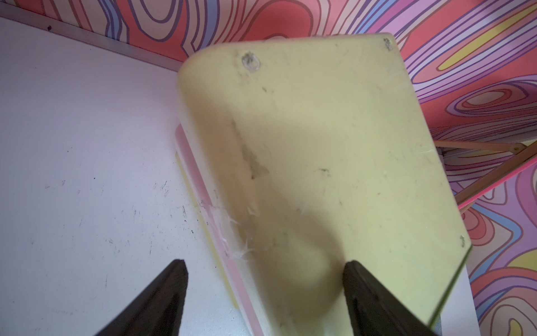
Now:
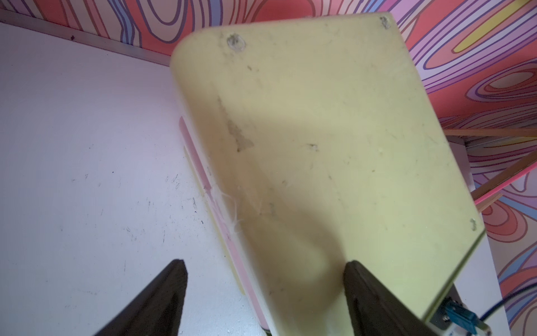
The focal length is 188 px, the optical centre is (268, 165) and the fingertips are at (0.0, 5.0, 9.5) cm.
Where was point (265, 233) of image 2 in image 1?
[279, 264]
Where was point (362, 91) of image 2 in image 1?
[368, 110]
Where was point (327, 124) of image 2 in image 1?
[337, 144]
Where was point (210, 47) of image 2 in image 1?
[224, 66]
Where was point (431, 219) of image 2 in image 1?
[428, 237]
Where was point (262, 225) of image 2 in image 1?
[275, 256]
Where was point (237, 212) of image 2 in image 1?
[248, 241]
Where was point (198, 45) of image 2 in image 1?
[212, 63]
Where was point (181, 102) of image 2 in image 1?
[188, 119]
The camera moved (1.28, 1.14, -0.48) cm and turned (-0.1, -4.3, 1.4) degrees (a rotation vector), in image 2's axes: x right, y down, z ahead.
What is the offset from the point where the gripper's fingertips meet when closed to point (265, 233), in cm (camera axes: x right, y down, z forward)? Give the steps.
Match in image 1: (279, 264)
Lens distortion: small, but non-square pixels can throw off triangulation
Estimated depth ≈ 8.4 cm
Right of the camera = (x - centre x) * depth / focal length = (265 - 268) * 8.4 / 188 = -0.1 cm
Down from the camera = (y - centre y) * depth / focal length = (233 - 165) * 8.4 / 188 = 3.0 cm
From the fingertips = (right, down, depth) - fingertips = (-0.1, 3.0, 8.4) - (0.0, 5.0, 9.5) = (-0.1, -2.0, -1.1) cm
Would closing now pinch that exact spot? no
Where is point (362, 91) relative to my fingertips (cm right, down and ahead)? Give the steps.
Match in image 1: (368, 110)
Lens distortion: small
Corrected for the turn = (368, 110) rotated by (0.1, 4.3, -1.4) degrees = (385, 104)
Disparity in x = 385 - 362 = 23 px
Pixels from centre = 385 - 268 = 117 px
Depth = (focal length * move right - pixels from centre * move ahead) / disparity = (188 * 1.28 - 117 * (-0.48)) / 23 = (240.64 - (-56.16)) / 23 = 296.8 / 23 = 12.9 cm
Right of the camera ≈ 6.5 cm
Down from the camera ≈ -4.8 cm
From the fingertips = (right, down, depth) - fingertips = (6.5, -4.8, 12.9) - (0.0, 5.0, 9.5) = (6.5, -9.8, 3.4) cm
Would closing now pinch that exact spot? no
